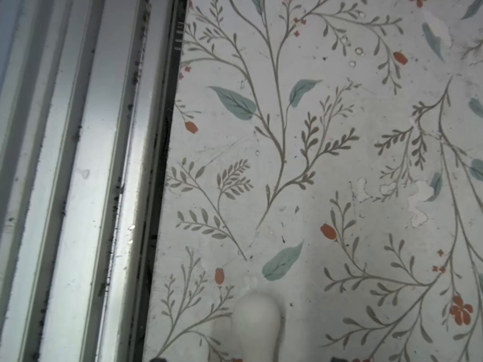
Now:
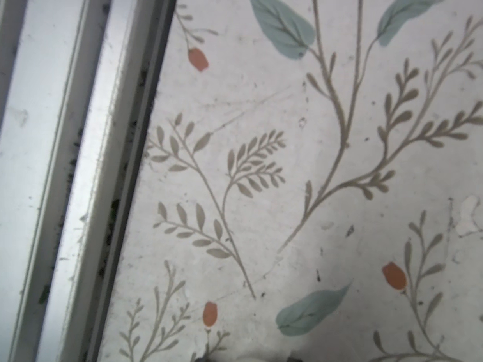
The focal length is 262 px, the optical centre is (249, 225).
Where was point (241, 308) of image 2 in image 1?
[239, 268]
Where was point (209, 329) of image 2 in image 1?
[220, 286]
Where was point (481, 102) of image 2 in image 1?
[353, 128]
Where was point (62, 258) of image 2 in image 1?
[118, 256]
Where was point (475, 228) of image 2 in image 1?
[367, 196]
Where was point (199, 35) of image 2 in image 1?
[190, 114]
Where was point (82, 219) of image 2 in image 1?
[130, 229]
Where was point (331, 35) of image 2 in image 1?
[264, 105]
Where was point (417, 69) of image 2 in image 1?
[315, 116]
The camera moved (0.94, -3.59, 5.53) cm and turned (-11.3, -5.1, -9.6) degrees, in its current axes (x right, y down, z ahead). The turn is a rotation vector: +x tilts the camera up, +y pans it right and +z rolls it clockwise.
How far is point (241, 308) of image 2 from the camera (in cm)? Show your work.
Same point in image 1: (239, 268)
Lens distortion: small, but non-square pixels can throw off triangulation
Estimated depth ≈ 9.7 cm
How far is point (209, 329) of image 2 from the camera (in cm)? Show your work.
Same point in image 1: (220, 286)
Lens distortion: small, but non-square pixels can throw off triangulation
Estimated depth ≈ 9.7 cm
